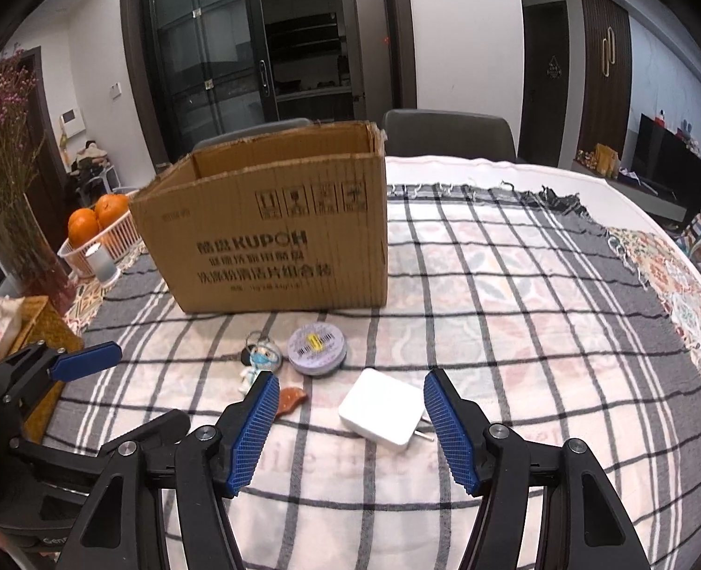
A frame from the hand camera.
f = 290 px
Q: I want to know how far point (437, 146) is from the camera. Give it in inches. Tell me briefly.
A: Roughly 25.8 inches.
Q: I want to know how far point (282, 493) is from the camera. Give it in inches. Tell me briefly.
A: Roughly 6.2 inches.
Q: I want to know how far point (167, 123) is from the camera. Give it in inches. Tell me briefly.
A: Roughly 51.5 inches.
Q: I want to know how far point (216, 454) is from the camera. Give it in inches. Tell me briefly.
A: Roughly 2.5 inches.
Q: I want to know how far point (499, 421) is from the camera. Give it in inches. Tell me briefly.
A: Roughly 7.1 inches.
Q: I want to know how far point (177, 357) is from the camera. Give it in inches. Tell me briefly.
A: Roughly 10.0 inches.
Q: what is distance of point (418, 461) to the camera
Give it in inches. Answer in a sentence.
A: I'd say 6.7 inches.
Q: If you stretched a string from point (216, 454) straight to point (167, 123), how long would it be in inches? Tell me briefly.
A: Straight line: 77.4 inches.
